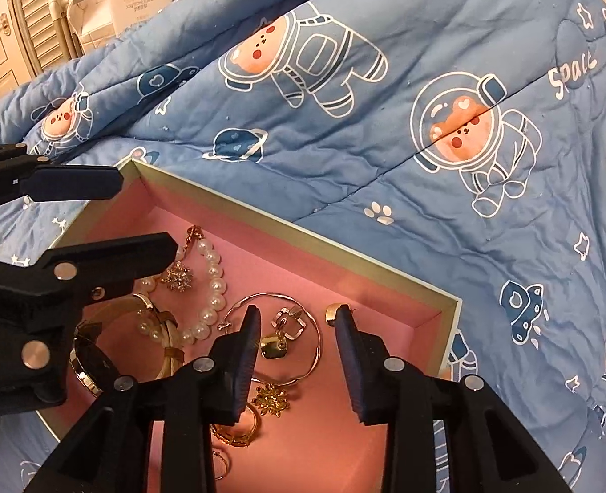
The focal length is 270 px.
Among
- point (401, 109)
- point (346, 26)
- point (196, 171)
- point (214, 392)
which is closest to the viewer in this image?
point (214, 392)

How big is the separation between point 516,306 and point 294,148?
205 mm

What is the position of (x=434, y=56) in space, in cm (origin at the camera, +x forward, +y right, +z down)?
(12.4, 8.2, -11.6)

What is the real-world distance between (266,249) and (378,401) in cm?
10.3

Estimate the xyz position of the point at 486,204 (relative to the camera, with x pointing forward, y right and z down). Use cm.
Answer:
(16.3, 13.2, -3.0)

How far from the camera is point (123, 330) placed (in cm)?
13.3

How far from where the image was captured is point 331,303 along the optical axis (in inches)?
5.98

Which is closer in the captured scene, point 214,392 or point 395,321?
point 214,392

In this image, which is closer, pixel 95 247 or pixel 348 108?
pixel 95 247

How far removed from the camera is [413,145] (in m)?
0.16

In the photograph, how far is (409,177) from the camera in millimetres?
176

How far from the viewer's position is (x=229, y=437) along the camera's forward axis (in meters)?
0.11

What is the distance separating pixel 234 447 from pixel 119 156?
240mm

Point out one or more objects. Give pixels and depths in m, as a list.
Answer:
- pink box [297, 238]: 0.126 m
- jewelry [214, 284]: 0.149 m
- quilt [386, 154]: 0.174 m

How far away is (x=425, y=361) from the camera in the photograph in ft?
0.35

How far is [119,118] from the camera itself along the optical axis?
0.19 meters

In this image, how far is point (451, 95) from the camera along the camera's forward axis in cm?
13.5

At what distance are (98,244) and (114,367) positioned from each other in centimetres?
9.1
